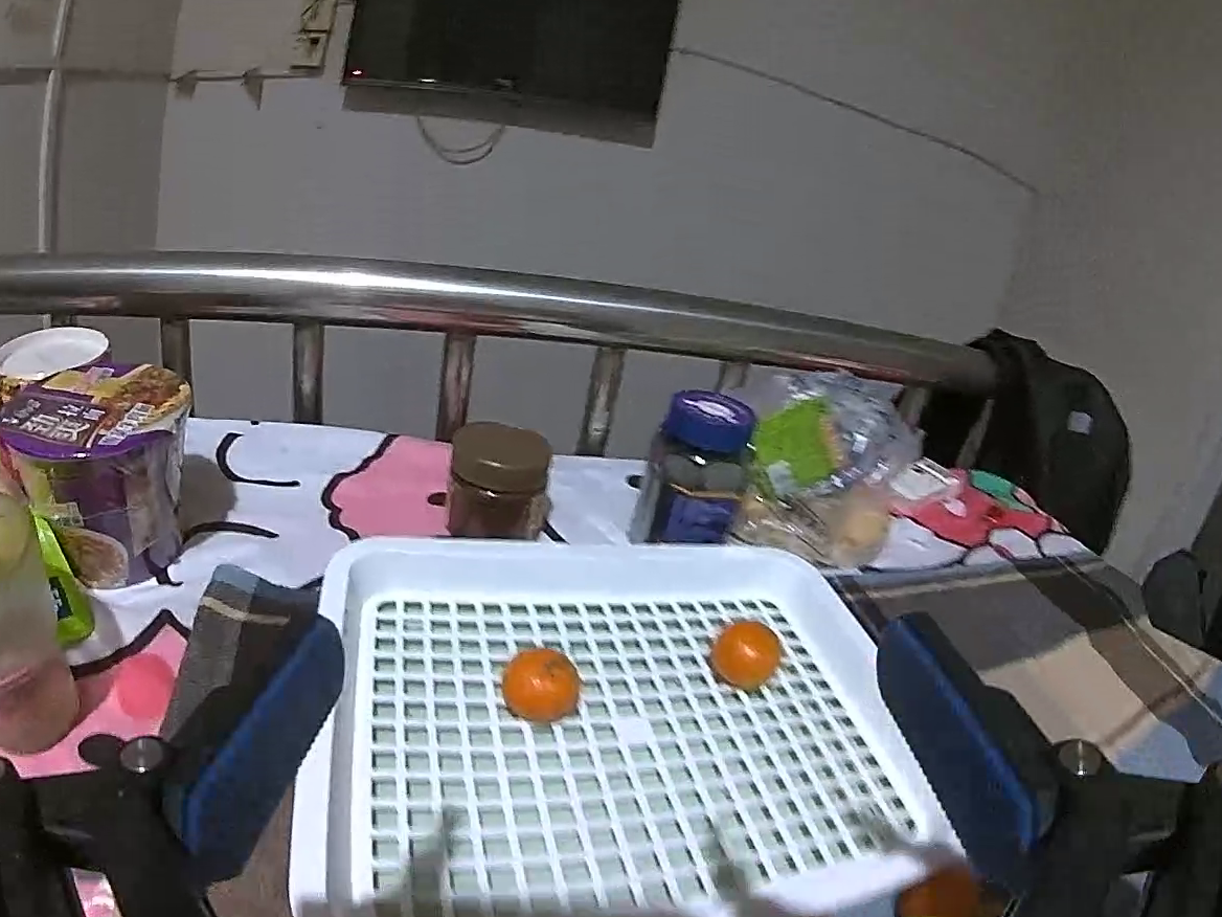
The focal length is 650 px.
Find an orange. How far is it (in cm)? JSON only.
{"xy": [540, 680], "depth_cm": 29.0}
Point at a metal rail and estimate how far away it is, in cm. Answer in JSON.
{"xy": [174, 288], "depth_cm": 47.1}
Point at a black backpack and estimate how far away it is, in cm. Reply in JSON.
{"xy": [1057, 434], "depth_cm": 72.9}
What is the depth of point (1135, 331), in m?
1.471
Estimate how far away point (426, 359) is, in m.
1.619
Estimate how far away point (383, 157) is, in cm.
140.2
